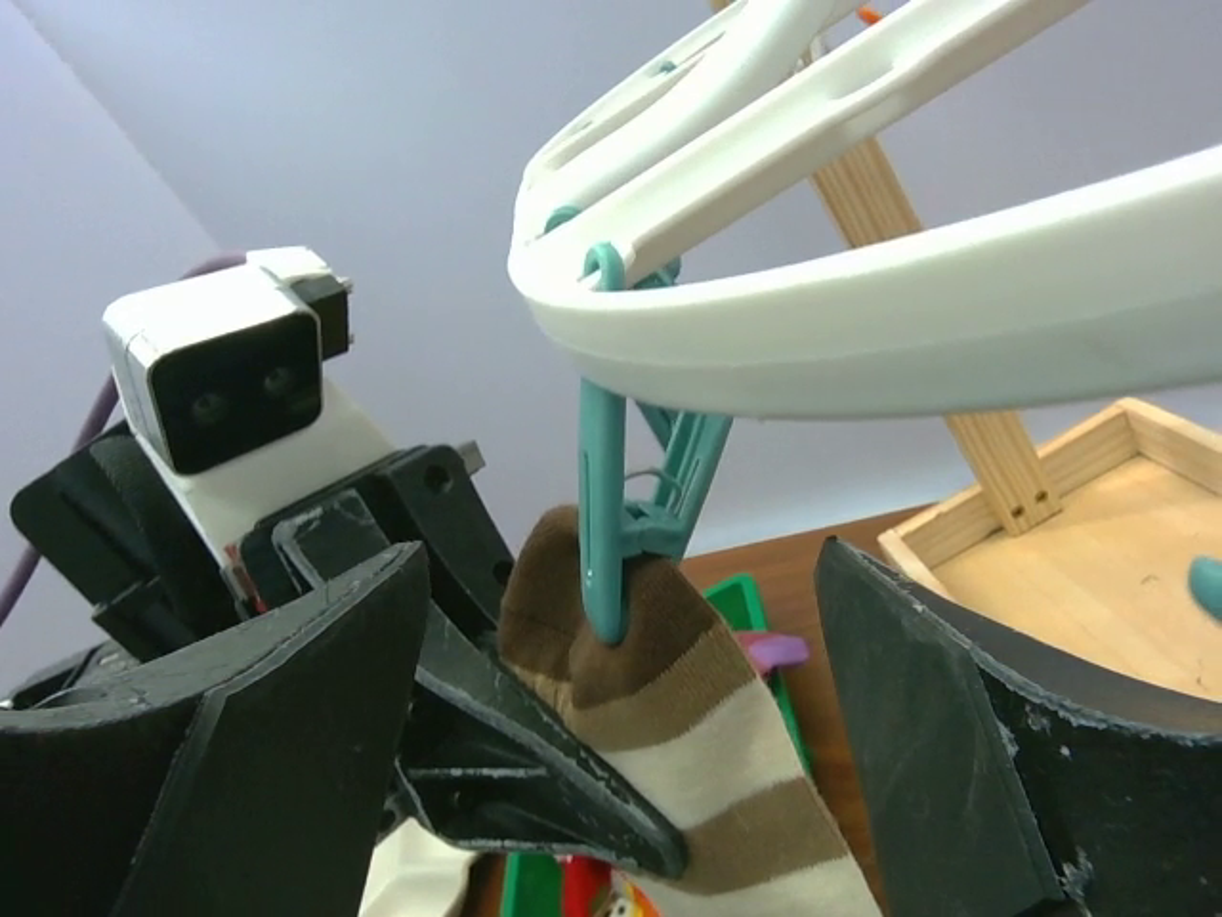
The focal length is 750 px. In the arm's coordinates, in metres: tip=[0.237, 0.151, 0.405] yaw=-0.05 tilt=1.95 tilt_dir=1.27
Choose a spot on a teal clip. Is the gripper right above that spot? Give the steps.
Teal clip: pixel (621, 530)
Going straight down, the gripper lands at: (619, 560)
Gap right in the picture ≈ 0.006 m
Gap up in the picture ≈ -0.006 m, ignoring height (the point only appears above the landing spot because of the viewpoint)
Picture right, in the arm's axes = (cos(yaw), sin(yaw)) = (cos(-0.05), sin(-0.05)) = (0.999, -0.050)
Picture up, in the arm's axes = (-sin(yaw), cos(yaw)) = (0.050, 0.999)
Move = gap right × picture right + gap up × picture up = 0.006 × (0.999, -0.050) + (-0.006) × (0.050, 0.999) = (0.006, -0.006) m
Goal = tip + move = (0.237, 0.151) + (0.006, -0.006) = (0.243, 0.145) m
Distance to move = √(0.006² + (-0.006)²) = 0.008 m
Lined up (within 0.02 m)? 0.008 < 0.02, so yes
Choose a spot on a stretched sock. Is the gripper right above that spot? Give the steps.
Stretched sock: pixel (673, 705)
Going straight down, the gripper lands at: (619, 560)
Gap right in the picture ≈ -0.005 m, ignoring height (the point only appears right of the landing spot because of the viewpoint)
Gap up in the picture ≈ -0.011 m
Picture right, in the arm's axes = (cos(yaw), sin(yaw)) = (cos(-0.05), sin(-0.05)) = (0.999, -0.050)
Picture up, in the arm's axes = (-sin(yaw), cos(yaw)) = (0.050, 0.999)
Move = gap right × picture right + gap up × picture up = -0.005 × (0.999, -0.050) + (-0.011) × (0.050, 0.999) = (-0.006, -0.011) m
Goal = tip + move = (0.237, 0.151) + (-0.006, -0.011) = (0.231, 0.140) m
Distance to move = √((-0.006)² + (-0.011)²) = 0.013 m
Lined up (within 0.02 m)? 0.013 < 0.02, so yes
